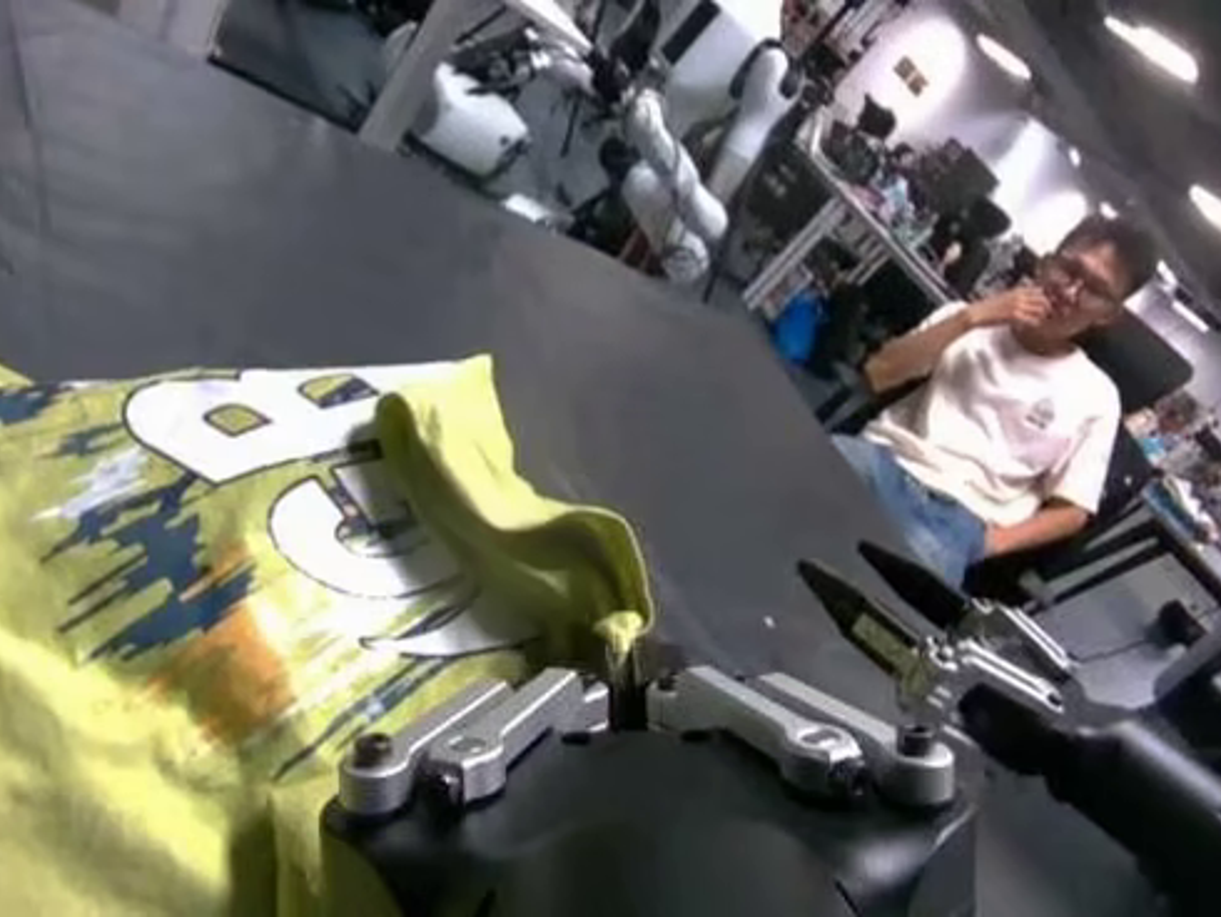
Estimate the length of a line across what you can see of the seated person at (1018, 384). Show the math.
Physical span ≈ 44.5 cm
Edge pixels: (969, 301), (1095, 514)
Span in the image = √((1095 - 969)² + (514 - 301)²) = 247 px
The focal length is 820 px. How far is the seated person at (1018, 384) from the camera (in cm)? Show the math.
Distance = focal length × physical span / span in the image = 820 × 44.5 / 247 = 147.7 cm
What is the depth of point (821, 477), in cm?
70.1
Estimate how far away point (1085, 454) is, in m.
1.448
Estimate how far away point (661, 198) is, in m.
2.040
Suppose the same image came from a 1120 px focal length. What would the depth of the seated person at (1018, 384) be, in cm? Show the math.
Distance = focal length × physical span / span in the image = 1120 × 44.5 / 247 = 201.8 cm
